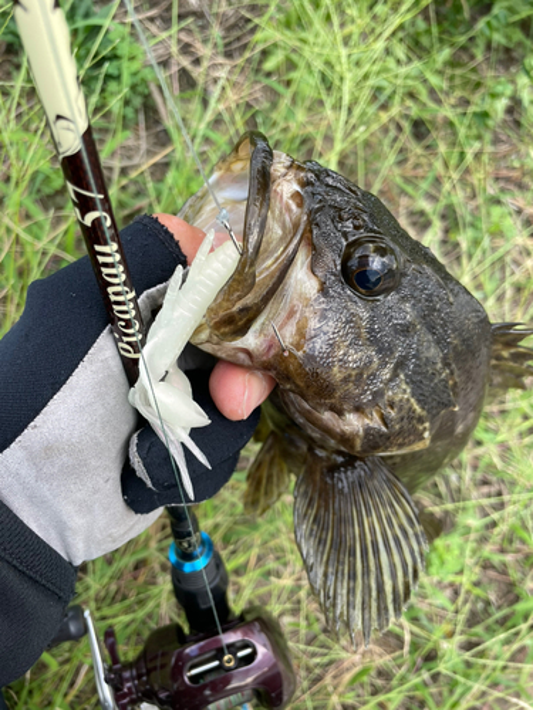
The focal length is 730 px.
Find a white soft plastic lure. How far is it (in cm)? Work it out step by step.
Pixel: (167, 350)
Edges: (189, 497), (209, 230)
Size in pixels = sqrt((209 - 189)^2 + (497 - 230)^2) = 268 px
Real size: about 7.8 cm
Depth = focal length * real size / size in pixels = 730 * 7.8 / 268 = 21.2 cm
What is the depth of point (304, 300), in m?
0.228
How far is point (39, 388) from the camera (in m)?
0.230
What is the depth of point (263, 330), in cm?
23.0
